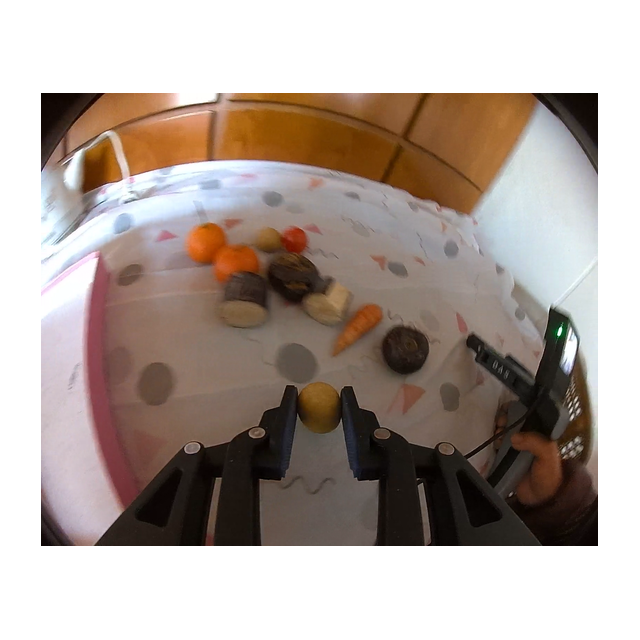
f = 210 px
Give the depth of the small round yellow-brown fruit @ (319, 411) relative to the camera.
0.103m
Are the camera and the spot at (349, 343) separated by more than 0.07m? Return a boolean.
True
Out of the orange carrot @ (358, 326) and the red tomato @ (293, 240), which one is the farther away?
The red tomato
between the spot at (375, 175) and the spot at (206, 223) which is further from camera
The spot at (375, 175)
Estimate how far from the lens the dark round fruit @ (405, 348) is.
0.161m
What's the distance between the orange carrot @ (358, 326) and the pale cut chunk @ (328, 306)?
0.030m
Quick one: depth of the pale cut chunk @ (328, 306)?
0.160m
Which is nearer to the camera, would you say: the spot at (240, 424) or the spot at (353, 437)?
The spot at (353, 437)
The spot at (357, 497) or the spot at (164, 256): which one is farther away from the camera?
The spot at (164, 256)
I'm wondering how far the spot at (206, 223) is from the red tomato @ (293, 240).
0.089m
